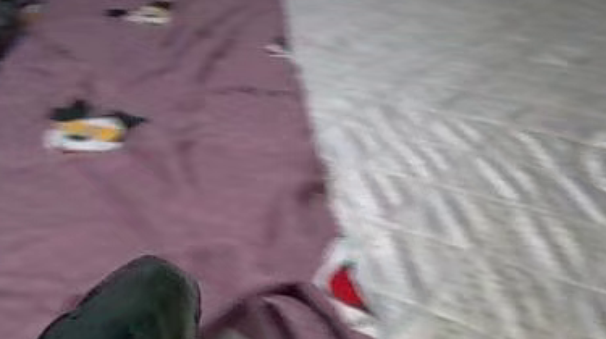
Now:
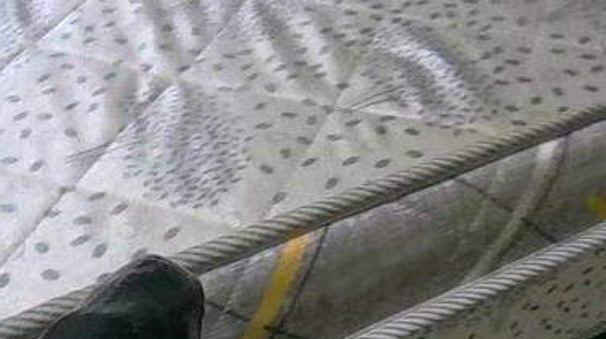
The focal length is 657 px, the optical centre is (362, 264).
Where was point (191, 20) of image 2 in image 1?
[540, 304]
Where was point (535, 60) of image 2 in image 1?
out of view
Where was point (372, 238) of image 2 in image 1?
out of view
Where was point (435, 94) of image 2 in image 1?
out of view
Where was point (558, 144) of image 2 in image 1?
out of view
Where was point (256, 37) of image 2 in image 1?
[593, 328]
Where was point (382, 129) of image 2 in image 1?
out of view
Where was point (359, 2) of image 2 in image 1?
out of view
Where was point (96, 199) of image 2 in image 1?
out of view
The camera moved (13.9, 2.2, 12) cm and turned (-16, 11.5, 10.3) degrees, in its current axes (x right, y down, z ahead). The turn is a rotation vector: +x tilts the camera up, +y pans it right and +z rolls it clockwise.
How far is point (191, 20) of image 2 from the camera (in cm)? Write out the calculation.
Same point in image 1: (540, 304)
Lens distortion: small
Without the rotation = (540, 304) rotated by (16, -11.5, -10.3) degrees = (394, 99)
Shift in x = 394 − 191 = 203 px
Pixels from centre = 394 − 362 = 32 px
Depth = (focal length × move right − pixels from centre × move ahead) ÷ shift = (657 × 13.9 − 32 × 12) ÷ 203 = (9132.3 − 384) ÷ 203 = 8748.3 ÷ 203 = 43.1 cm
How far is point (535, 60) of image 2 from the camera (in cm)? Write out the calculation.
Same point in image 1: out of view, so can't triangulate
Depth ≈ 40.2 cm
